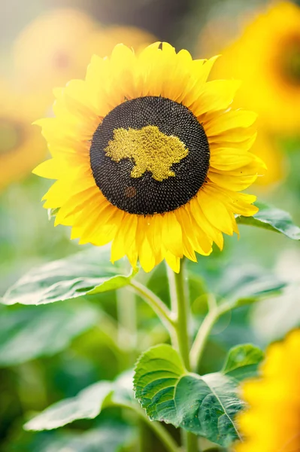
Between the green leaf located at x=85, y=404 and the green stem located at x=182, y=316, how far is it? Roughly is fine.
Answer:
155 mm
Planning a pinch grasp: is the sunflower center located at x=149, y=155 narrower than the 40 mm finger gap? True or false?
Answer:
False
